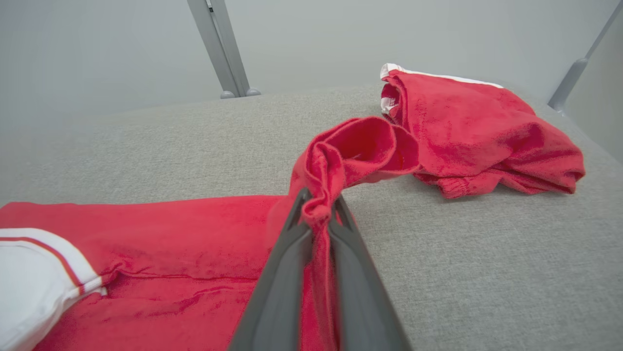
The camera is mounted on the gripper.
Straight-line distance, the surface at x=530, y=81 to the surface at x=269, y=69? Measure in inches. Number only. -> 29.9
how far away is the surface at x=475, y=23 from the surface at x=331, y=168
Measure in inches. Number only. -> 28.1
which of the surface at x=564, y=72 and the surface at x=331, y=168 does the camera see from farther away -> surface at x=564, y=72
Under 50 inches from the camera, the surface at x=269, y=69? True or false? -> True
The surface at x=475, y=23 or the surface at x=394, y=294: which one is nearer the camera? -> surface at x=394, y=294
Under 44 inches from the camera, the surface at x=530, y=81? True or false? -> True
